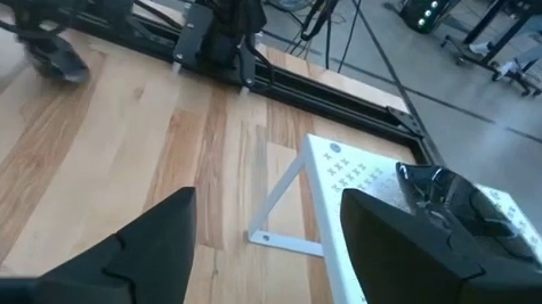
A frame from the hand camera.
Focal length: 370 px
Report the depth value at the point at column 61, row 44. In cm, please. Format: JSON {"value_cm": 41.4}
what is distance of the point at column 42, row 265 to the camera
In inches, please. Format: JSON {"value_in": 10.7}
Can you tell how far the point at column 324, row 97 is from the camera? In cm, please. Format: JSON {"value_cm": 64.2}
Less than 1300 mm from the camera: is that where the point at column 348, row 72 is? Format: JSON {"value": false}
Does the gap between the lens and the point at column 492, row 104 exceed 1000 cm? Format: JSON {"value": false}
